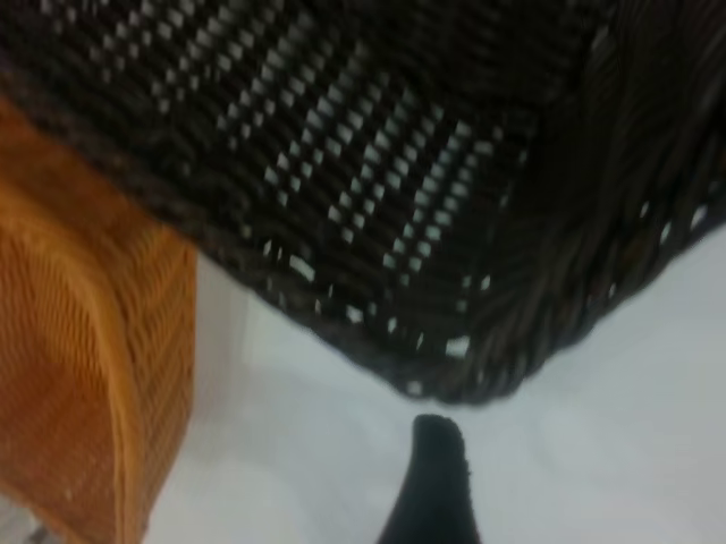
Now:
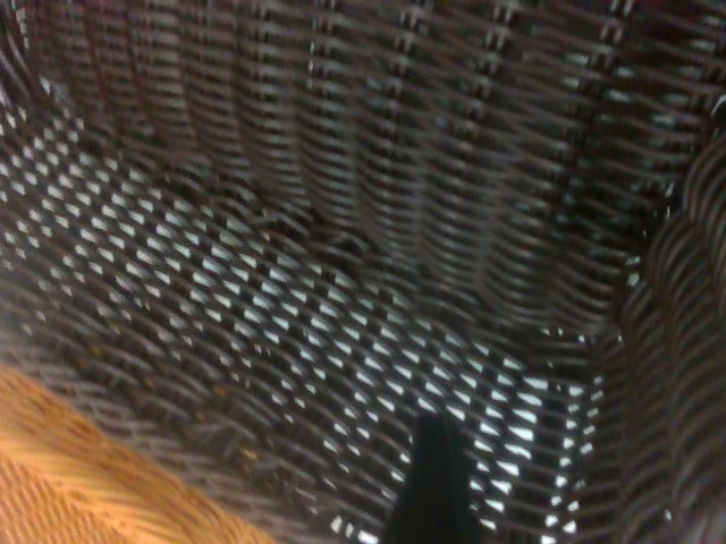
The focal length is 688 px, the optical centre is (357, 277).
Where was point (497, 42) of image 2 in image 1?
out of view
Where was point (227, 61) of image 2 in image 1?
out of view
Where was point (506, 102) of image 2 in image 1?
out of view
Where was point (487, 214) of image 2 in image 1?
out of view
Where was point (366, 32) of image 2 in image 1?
out of view
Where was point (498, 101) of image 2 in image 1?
out of view
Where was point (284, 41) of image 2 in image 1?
out of view
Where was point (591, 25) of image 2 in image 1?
out of view
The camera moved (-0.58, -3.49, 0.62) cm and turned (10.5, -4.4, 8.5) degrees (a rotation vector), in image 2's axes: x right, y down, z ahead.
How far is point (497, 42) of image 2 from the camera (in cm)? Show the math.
Match in image 1: out of view, so can't triangulate
Depth by eye: about 17.6 cm
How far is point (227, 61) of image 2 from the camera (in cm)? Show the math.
Match in image 1: out of view, so can't triangulate
Depth by eye: about 22.1 cm
